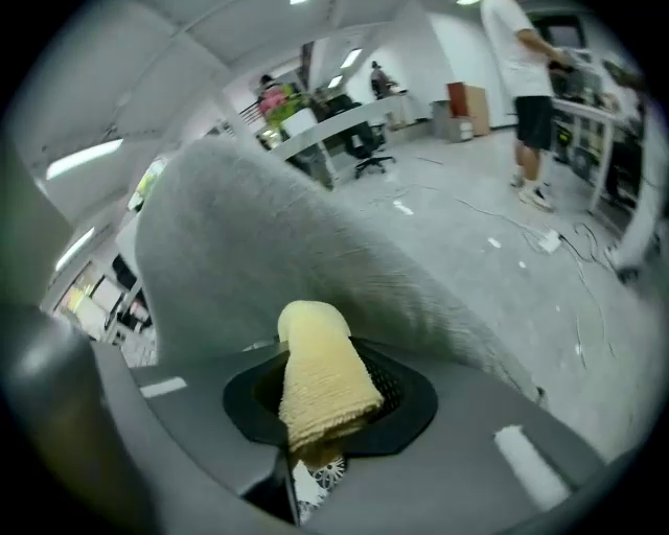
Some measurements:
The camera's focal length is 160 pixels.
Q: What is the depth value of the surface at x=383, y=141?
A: 175.5 centimetres.
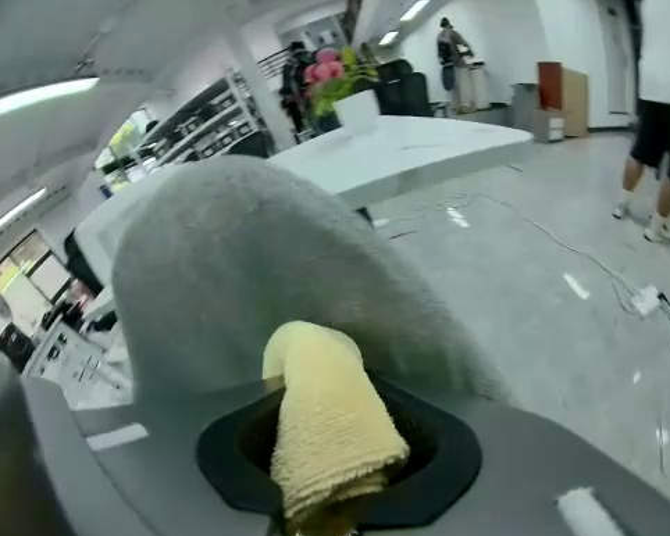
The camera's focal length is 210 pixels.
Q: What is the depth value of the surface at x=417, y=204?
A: 150.4 centimetres.
